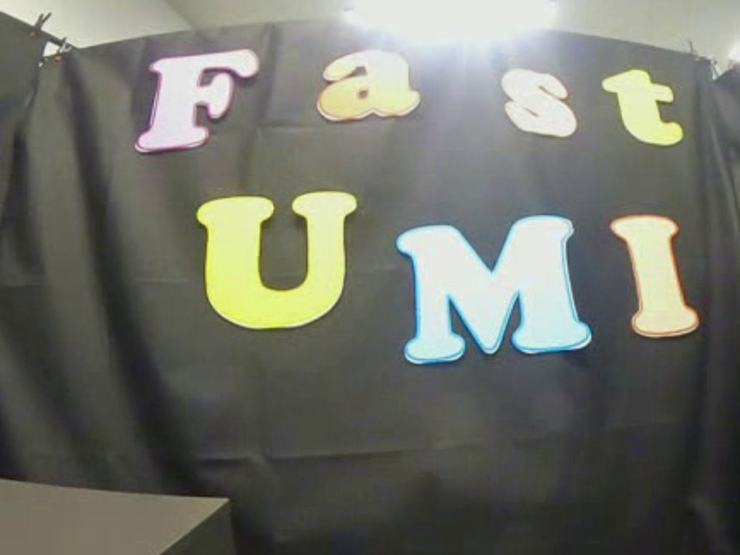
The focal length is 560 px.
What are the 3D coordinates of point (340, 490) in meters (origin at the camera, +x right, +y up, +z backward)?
(-0.036, -0.267, -0.573)

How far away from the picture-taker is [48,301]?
0.613m

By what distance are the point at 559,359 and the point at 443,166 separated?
313 mm

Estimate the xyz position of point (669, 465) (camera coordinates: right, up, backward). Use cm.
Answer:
(36.9, -25.5, -58.2)

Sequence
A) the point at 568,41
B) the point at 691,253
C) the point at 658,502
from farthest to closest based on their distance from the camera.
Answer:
1. the point at 568,41
2. the point at 691,253
3. the point at 658,502

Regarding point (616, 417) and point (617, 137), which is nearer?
point (616, 417)

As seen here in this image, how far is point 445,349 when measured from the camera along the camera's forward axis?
63.1 centimetres

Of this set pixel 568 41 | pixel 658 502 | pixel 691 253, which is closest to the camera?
pixel 658 502

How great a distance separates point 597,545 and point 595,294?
0.360 meters

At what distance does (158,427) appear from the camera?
1.935 feet

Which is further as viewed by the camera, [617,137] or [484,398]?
[617,137]

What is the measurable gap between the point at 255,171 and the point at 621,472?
62.0cm

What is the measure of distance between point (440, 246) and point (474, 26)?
443mm

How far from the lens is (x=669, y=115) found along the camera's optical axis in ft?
2.566

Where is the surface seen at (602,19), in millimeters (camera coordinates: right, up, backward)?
(1065, 1519, -2319)

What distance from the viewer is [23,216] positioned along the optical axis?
25.06 inches

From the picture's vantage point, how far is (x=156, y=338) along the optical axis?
61.6cm

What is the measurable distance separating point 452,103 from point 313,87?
0.189 meters

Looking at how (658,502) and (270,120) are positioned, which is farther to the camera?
(270,120)

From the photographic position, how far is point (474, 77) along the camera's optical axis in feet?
2.481

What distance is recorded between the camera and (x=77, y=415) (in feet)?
1.921

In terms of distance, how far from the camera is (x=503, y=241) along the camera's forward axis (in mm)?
675

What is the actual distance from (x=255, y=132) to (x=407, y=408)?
44.7 centimetres
